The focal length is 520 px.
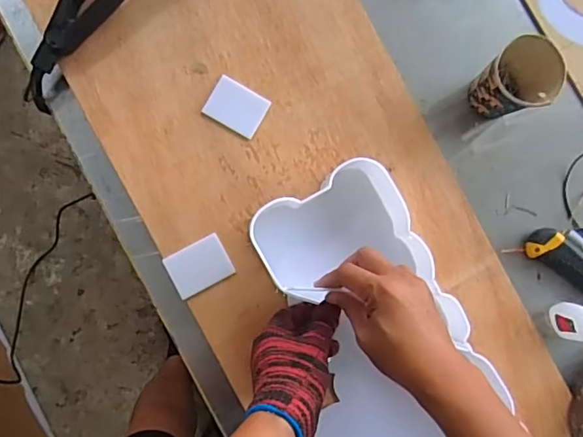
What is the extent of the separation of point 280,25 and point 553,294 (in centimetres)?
45.7

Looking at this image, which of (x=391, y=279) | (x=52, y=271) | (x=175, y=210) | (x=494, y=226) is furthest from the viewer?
(x=52, y=271)

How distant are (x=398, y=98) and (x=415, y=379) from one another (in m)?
0.326

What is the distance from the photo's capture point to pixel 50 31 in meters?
0.546

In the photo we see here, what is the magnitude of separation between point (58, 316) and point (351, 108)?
999 millimetres

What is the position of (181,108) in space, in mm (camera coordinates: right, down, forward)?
(-122, -122, 575)

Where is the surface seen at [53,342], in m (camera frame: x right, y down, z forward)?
(-0.580, 0.302, 1.261)

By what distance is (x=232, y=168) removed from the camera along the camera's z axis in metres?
0.578

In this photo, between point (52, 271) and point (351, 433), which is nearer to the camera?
point (351, 433)

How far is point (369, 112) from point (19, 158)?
3.388 feet

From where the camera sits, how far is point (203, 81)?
1.905ft

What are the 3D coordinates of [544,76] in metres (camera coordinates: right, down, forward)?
(0.283, -0.159, 0.580)

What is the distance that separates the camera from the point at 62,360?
1.260 m

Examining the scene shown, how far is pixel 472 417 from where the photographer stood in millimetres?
402

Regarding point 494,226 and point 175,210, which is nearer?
point 175,210

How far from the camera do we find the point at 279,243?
0.572 meters

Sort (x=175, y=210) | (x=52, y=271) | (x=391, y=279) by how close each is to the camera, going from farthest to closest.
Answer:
(x=52, y=271) > (x=175, y=210) > (x=391, y=279)

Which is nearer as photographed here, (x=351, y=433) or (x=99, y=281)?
(x=351, y=433)

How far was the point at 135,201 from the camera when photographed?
56.0cm

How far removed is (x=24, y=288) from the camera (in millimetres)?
1249

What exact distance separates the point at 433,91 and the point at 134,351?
0.980m

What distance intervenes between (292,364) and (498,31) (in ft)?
1.569

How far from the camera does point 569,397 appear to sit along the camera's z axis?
59.9 centimetres
